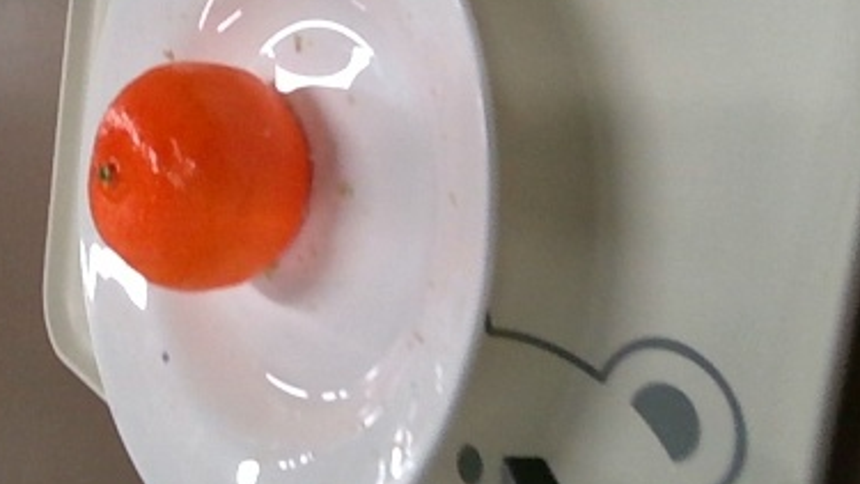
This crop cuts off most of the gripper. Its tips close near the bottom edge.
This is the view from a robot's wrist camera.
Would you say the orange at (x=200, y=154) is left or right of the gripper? left
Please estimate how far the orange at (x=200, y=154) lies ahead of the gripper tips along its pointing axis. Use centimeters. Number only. 9.6
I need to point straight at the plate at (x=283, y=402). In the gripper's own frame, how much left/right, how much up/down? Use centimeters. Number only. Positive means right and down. [0.4, 4.0]
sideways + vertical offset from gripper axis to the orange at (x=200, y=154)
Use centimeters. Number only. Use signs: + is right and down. [-1.8, -4.8]
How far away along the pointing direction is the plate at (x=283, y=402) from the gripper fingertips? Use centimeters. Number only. 13.3
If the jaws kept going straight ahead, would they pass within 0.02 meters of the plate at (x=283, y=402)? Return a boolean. false
